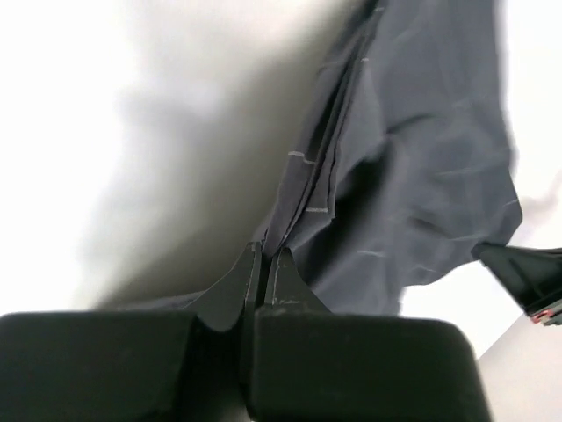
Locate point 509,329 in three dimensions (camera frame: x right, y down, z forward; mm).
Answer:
(531, 267, 792)

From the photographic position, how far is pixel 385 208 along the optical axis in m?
0.274

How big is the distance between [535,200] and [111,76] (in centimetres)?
47.9

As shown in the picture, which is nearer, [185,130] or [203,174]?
[185,130]

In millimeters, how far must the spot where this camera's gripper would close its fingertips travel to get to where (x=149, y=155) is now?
90

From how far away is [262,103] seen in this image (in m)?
0.198

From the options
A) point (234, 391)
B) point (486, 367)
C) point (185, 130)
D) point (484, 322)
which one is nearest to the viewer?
point (234, 391)

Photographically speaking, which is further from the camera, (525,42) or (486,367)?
(486,367)

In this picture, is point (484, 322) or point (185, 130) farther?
point (484, 322)

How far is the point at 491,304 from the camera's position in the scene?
59.5 centimetres

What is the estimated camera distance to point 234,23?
16.7 cm

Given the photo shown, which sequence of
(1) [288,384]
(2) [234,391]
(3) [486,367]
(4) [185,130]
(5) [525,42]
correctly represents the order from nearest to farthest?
(1) [288,384]
(2) [234,391]
(4) [185,130]
(5) [525,42]
(3) [486,367]

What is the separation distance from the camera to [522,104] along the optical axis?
30.4cm

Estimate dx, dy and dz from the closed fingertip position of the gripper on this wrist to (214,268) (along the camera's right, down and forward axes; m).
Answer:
(-0.043, 0.023, 0.103)

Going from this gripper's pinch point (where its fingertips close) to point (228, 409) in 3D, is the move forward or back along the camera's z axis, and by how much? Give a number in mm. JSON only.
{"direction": "back", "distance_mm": 81}

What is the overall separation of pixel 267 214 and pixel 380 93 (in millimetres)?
113

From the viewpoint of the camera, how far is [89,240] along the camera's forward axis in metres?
0.202

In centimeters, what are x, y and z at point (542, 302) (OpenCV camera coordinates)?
(27.4, 9.3, 35.7)

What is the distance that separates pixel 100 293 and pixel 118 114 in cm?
12.3

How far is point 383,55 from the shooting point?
0.213 meters

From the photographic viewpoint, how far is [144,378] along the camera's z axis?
31mm

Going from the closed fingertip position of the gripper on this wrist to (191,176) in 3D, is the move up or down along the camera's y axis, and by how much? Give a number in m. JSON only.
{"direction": "up", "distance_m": 0.039}

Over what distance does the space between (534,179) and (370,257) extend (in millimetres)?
245

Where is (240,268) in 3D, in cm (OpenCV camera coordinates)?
(-1.3, 1.8, 11.4)

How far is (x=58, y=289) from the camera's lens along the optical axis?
0.212 m

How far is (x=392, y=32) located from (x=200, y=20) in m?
0.117

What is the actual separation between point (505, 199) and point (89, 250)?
407 millimetres
